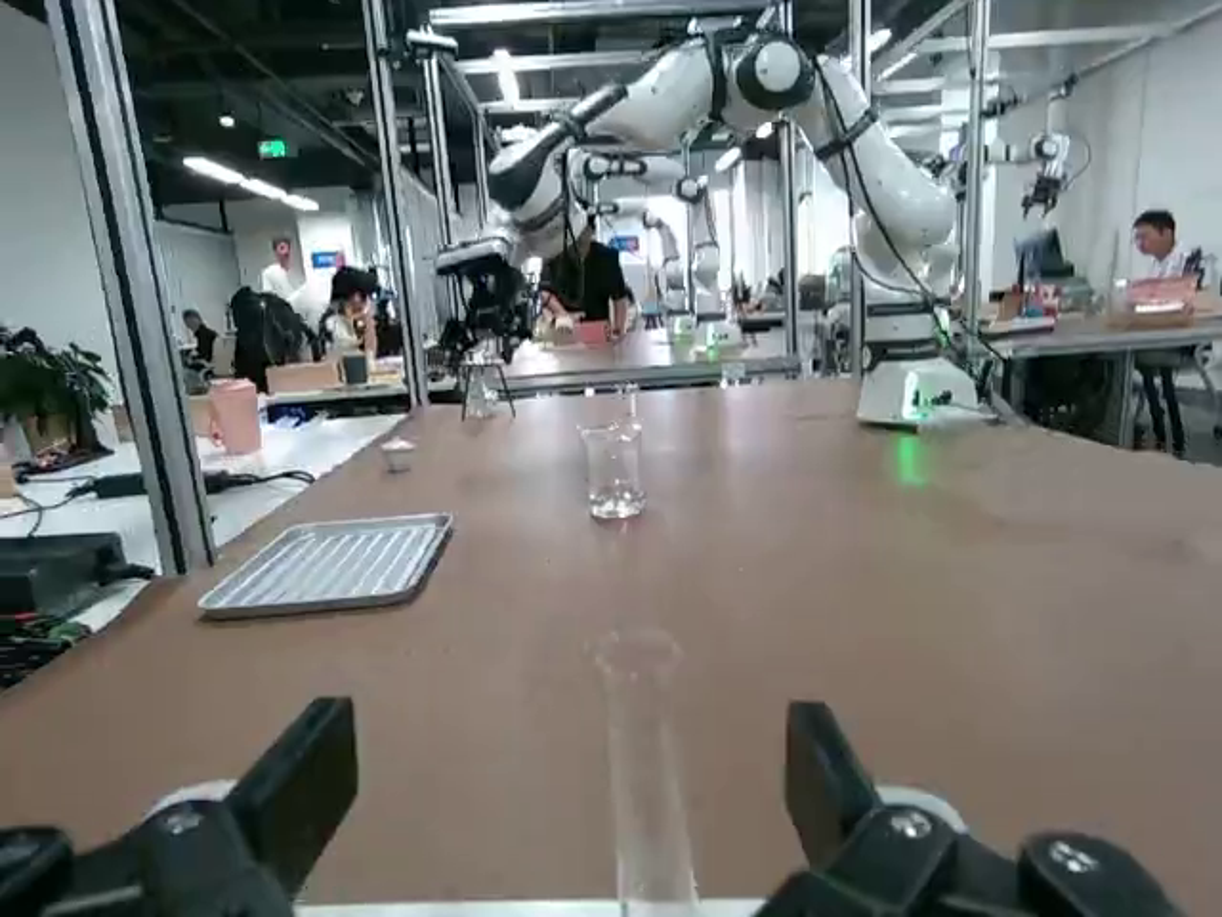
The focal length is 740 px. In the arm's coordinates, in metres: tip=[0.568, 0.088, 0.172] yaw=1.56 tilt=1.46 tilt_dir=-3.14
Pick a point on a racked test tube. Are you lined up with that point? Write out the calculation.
Racked test tube: at (638, 765)
Spot straight below the gripper: below the image
Error right in the image ≈ 0.001 m
Error up in the image ≈ 0.219 m
Image right, in the arm's axes = (cos(yaw), sin(yaw)) = (cos(1.56), sin(1.56)) = (0.011, 1.000)
Image up, in the arm's axes = (-sin(yaw), cos(yaw)) = (-1.000, 0.011)
Move = error right × image right + error up × image up = 0.001 × (0.011, 1.000) + 0.219 × (-1.000, 0.011) = (-0.219, 0.003) m
New position = tip + move = (0.568, 0.088) + (-0.219, 0.003) = (0.349, 0.091) m
Distance to move = √((-0.219)² + 0.003²) = 0.219 m
Lined up (within 0.02 m)? 0.219 ≥ 0.02, so no
